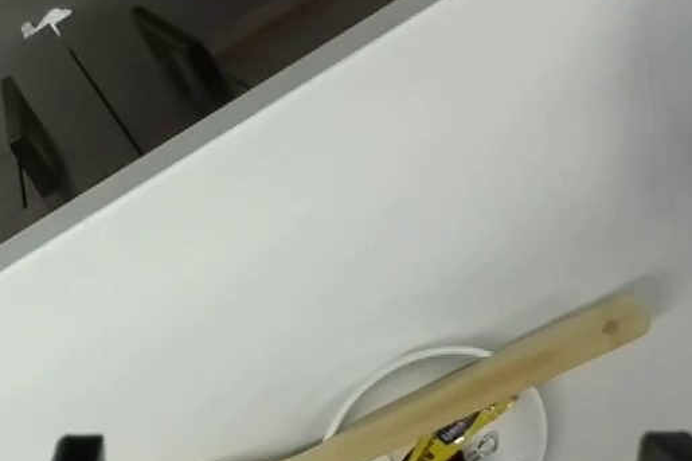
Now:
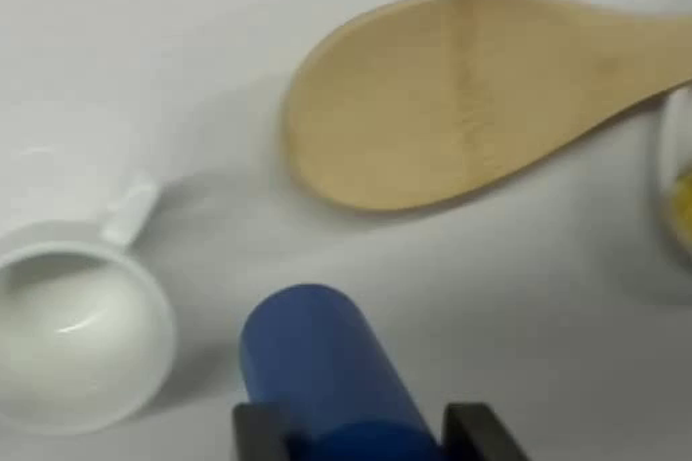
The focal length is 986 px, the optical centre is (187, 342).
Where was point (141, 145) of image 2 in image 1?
out of view
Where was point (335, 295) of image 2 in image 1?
out of view
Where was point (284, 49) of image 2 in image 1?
out of view
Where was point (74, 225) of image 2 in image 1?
out of view
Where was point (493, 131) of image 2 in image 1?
out of view
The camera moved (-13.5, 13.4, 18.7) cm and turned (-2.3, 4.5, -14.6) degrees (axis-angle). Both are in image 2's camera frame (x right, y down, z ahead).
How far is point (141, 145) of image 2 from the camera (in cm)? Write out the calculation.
Match in image 1: out of view, so can't triangulate
Estimated depth: about 29.5 cm
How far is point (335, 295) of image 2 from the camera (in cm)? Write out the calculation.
Match in image 1: out of view, so can't triangulate
Estimated depth: about 20.1 cm
